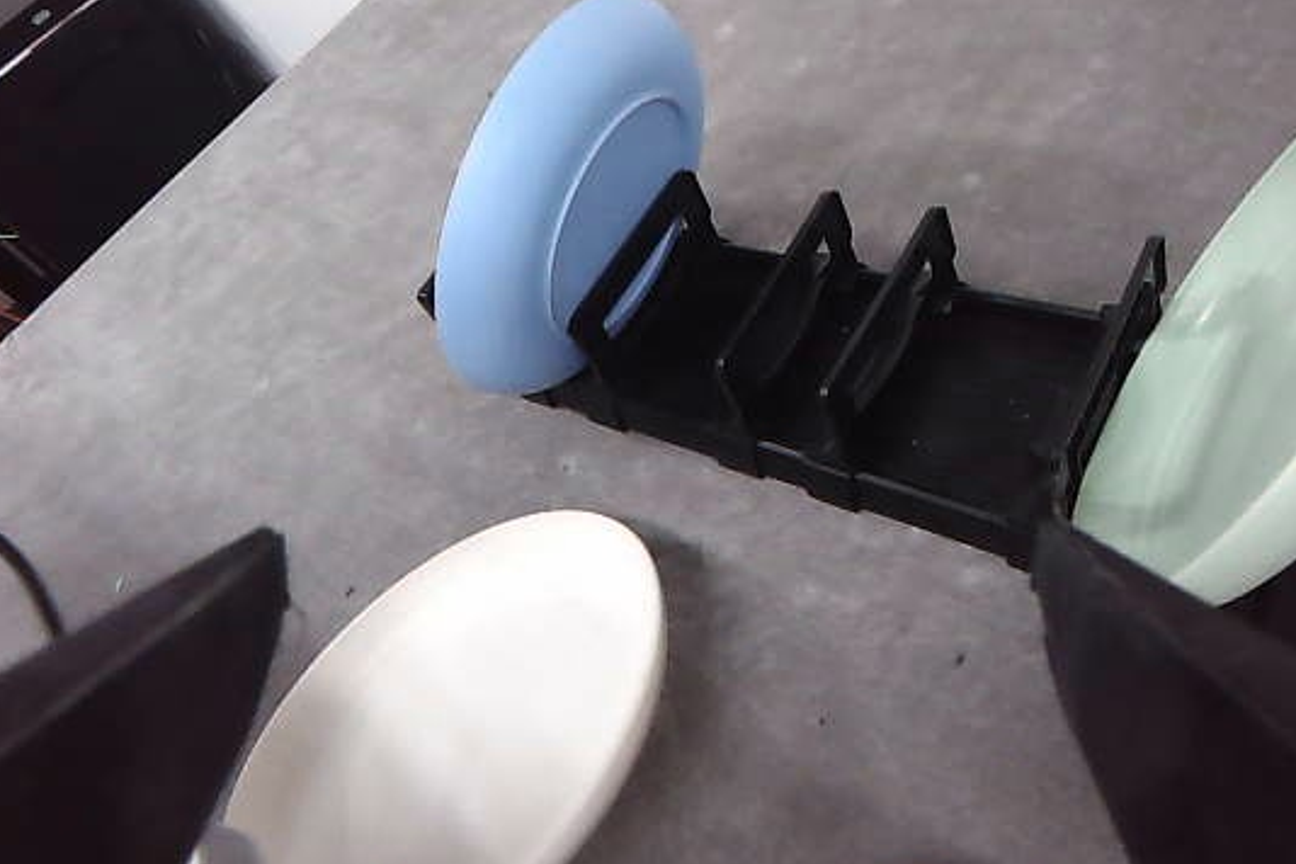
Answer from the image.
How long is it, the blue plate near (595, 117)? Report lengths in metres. about 0.183 m
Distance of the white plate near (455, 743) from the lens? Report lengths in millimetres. about 461 mm
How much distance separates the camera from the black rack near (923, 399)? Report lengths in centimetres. about 47.7 cm
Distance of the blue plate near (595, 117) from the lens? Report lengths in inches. about 17.6 in
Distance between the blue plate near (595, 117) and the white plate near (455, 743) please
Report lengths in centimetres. about 26.7 cm
